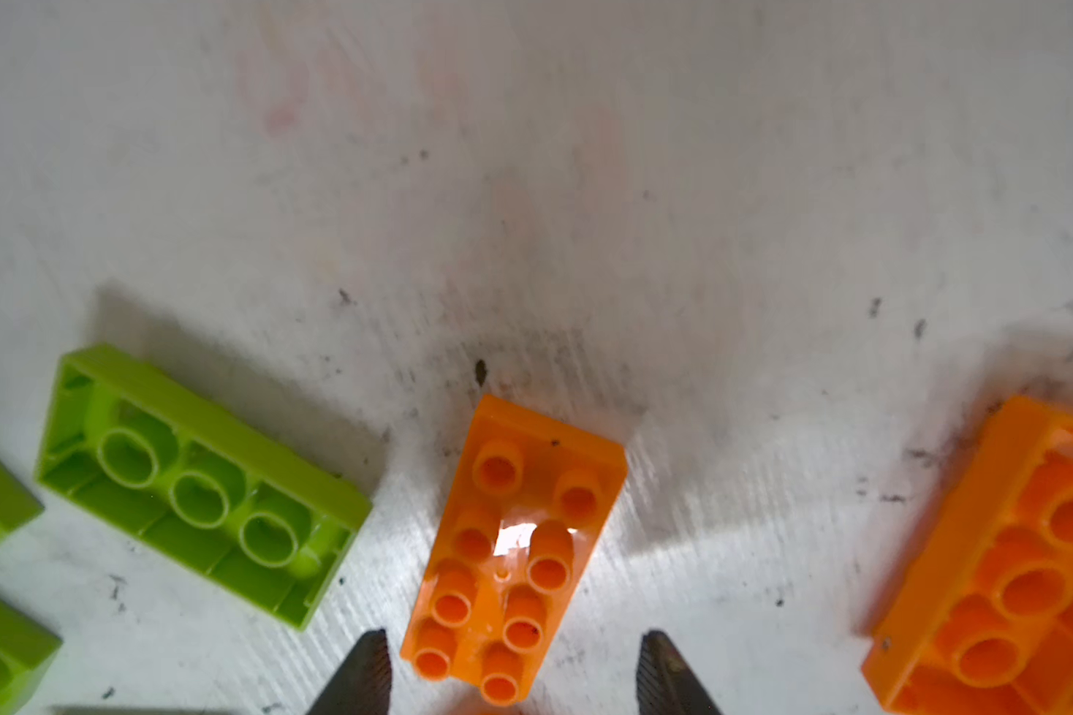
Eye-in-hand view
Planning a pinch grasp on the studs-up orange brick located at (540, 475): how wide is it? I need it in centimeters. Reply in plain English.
Close to 3.0 cm.
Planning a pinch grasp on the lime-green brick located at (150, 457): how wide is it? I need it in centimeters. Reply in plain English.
Close to 3.5 cm.
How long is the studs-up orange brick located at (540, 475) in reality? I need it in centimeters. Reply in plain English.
It's 6.2 cm long.
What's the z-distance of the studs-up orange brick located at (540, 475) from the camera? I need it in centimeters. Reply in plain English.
That's 9.6 cm.
